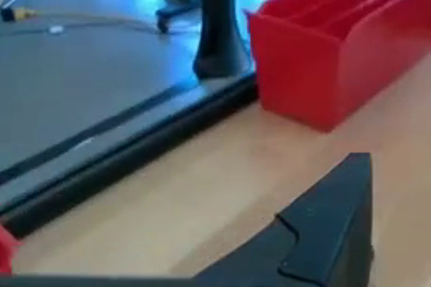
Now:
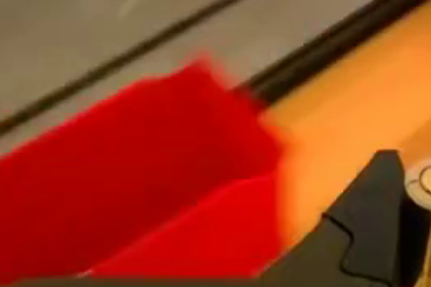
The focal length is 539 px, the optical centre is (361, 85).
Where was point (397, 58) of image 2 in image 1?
[190, 173]
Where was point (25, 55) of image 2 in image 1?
out of view
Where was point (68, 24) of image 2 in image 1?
out of view
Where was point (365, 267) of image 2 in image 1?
on the gripper
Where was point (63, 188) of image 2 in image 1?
out of view
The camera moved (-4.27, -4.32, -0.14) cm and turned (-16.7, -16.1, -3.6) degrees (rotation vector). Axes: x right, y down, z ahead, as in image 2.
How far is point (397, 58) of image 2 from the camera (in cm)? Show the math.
In image 1: (190, 173)
Lens distortion: small
Corrected for the turn = (190, 173) rotated by (16.7, 16.1, 3.6) degrees = (348, 8)
Shift in y = 8 − 58 = -50 px
Pixels from centre = 8 − 85 = -77 px
Depth = (focal length × move down − pixels from centre × move ahead) ÷ shift = (539 × (-4.32) − (-77) × (-0.14)) ÷ (-50) = (-2328.48 − 10.78) ÷ (-50) = -2339.26 ÷ (-50) = 46.8 cm
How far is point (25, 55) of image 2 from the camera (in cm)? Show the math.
In image 1: out of view, so can't triangulate
Depth by eye ≈ 188.5 cm
